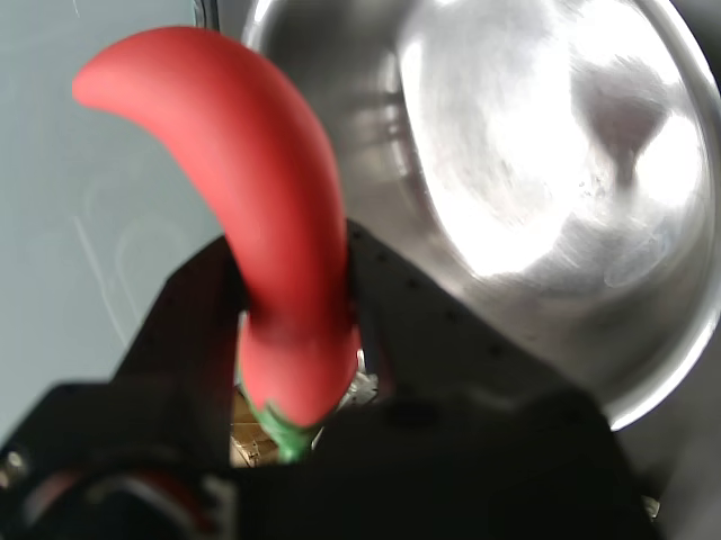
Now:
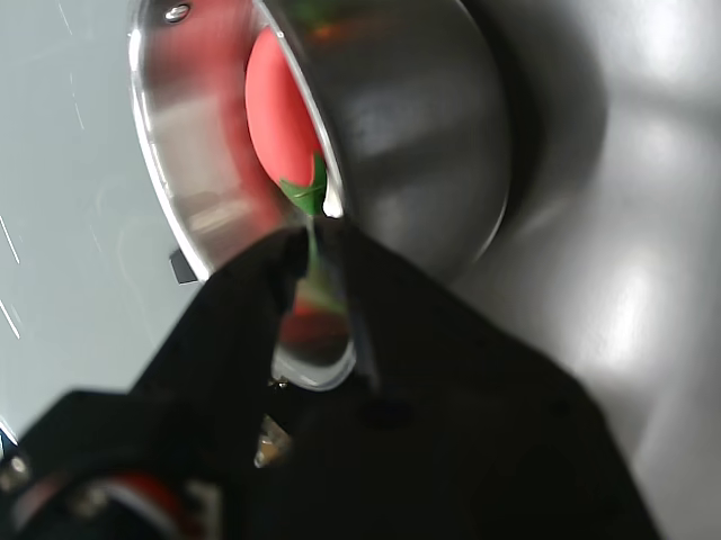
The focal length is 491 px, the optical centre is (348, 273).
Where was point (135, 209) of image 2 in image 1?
[181, 218]
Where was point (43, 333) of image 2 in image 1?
[67, 357]
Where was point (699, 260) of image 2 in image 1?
out of view
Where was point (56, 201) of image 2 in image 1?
[90, 205]
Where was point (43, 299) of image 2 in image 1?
[69, 319]
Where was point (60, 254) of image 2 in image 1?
[91, 267]
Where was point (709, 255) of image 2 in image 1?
out of view
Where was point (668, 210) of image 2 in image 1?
out of view
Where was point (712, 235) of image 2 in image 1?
out of view
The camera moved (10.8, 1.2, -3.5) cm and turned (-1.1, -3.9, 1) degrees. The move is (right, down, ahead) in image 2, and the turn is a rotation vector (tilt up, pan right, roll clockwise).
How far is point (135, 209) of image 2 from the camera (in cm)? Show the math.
Same point in image 1: (181, 218)
Lens distortion: too large to triangulate
Depth: about 52.0 cm
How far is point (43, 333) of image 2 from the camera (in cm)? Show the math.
Same point in image 1: (67, 357)
Lens distortion: too large to triangulate
Depth: about 49.0 cm
